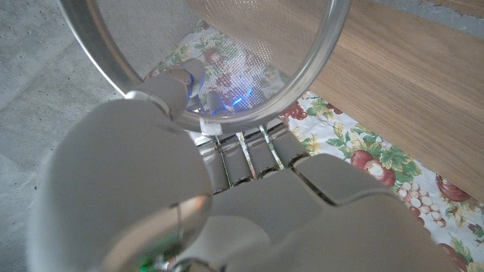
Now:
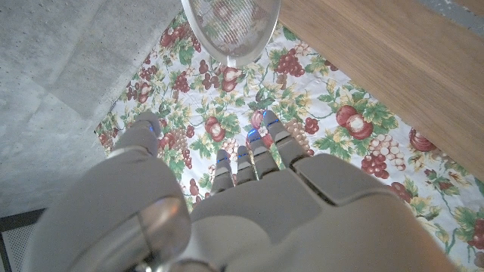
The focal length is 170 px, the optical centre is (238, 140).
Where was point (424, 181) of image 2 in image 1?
[473, 240]
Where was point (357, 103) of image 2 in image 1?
[370, 147]
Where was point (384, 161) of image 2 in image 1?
[419, 215]
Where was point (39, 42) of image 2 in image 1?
out of view
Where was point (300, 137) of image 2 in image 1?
hidden
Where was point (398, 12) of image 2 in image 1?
[436, 46]
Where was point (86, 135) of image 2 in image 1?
[22, 193]
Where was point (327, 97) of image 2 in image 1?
[336, 141]
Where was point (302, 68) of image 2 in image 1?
[304, 111]
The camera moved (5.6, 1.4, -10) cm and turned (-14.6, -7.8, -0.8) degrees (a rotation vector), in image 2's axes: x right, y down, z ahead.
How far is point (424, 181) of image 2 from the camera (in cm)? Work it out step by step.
Same point in image 1: (473, 240)
Lens distortion: small, but non-square pixels can throw off triangulation
Depth by eye: about 40.0 cm
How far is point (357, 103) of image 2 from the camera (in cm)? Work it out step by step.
Same point in image 1: (370, 147)
Lens distortion: small
With the camera's turn undone = (370, 147) rotated by (14.6, 7.8, 0.8) degrees = (416, 103)
Parallax in x = 416 - 357 = 59 px
Pixels from centre = 416 - 238 = 178 px
Depth = (focal length * move right - pixels from centre * move ahead) / parallax = (170 * 5.6 - 178 * (-10)) / 59 = (952 - (-1780)) / 59 = 2732 / 59 = 46.3 cm
